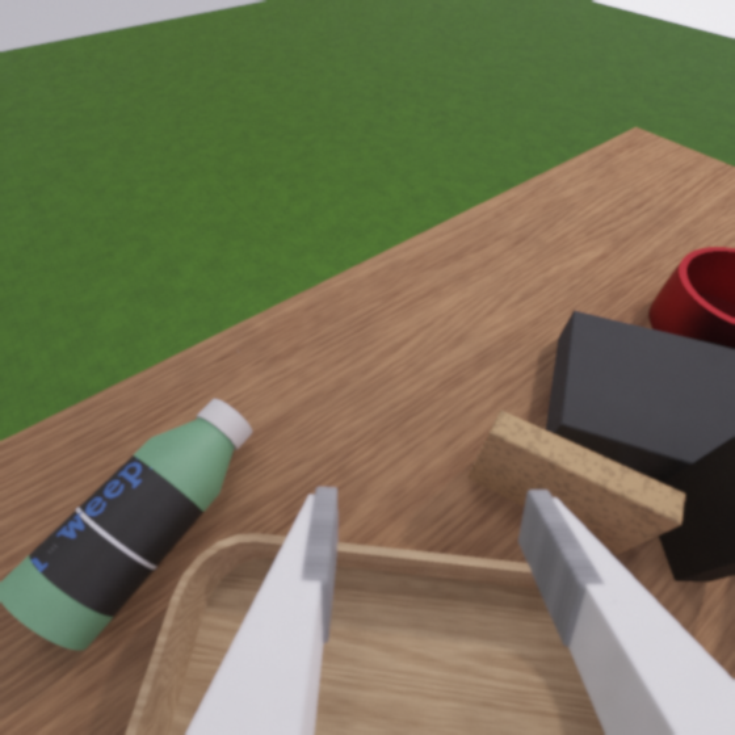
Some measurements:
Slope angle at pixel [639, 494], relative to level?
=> Approx. 1°
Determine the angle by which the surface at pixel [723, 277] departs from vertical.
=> Approx. 2°
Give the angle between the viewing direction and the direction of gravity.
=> Approx. 36°
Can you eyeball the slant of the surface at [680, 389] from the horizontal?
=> Approx. 0°
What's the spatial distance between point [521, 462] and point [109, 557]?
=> Approx. 19.5 centimeters
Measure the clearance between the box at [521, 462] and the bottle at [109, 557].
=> Approx. 12.9 centimeters
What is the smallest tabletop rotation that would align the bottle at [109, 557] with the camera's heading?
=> Approx. 32°
